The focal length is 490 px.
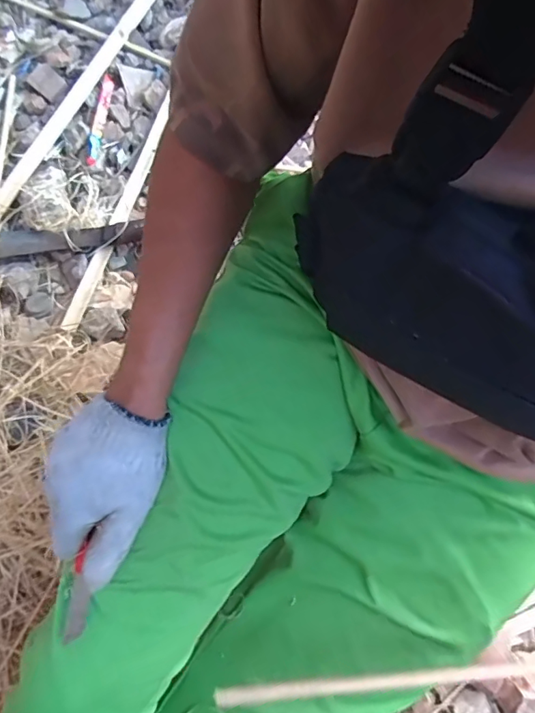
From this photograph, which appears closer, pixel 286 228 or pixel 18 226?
pixel 286 228

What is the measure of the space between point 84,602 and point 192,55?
407 mm

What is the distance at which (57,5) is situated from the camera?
81.3 cm

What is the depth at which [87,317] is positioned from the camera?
71.8 centimetres

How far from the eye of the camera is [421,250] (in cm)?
22.6

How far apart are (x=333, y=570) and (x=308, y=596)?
35 millimetres

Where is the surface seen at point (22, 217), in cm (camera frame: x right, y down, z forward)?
(-39.0, -22.1, 72.3)

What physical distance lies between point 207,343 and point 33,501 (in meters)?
0.38

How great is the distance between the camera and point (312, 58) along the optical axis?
0.27m

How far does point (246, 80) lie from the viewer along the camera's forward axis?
280 mm

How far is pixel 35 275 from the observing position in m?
0.72

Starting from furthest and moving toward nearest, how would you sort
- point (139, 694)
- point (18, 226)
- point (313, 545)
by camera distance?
point (18, 226)
point (313, 545)
point (139, 694)

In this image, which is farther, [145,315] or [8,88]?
[8,88]

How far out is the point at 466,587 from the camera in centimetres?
44.8

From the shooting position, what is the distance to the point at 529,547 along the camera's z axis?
45.0 cm

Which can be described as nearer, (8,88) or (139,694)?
(139,694)

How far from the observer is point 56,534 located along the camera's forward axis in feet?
1.26

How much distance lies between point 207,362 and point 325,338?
101mm

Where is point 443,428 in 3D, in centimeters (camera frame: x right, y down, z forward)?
(12.6, 5.0, 38.8)

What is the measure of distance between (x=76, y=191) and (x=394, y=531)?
64.2 centimetres

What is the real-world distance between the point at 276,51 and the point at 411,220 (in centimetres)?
13.9

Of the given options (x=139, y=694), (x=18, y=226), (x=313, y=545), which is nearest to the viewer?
(x=139, y=694)

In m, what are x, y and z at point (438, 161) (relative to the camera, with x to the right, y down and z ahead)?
(0.065, -0.077, 0.194)
